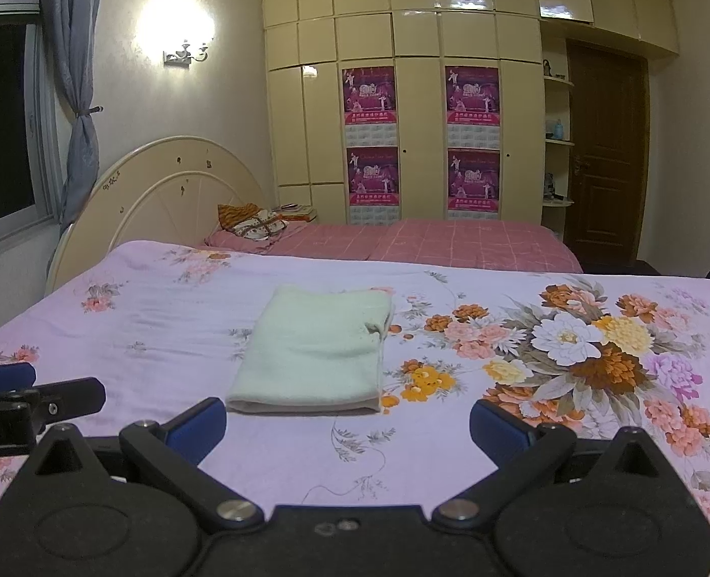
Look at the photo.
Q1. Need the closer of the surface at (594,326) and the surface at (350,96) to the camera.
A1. surface at (594,326)

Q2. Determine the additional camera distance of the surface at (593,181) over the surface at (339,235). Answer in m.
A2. 0.56

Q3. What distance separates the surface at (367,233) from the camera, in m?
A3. 2.19

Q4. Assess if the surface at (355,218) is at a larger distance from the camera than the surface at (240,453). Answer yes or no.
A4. Yes

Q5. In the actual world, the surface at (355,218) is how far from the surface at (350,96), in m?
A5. 0.96

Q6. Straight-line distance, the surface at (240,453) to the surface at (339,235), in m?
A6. 1.93

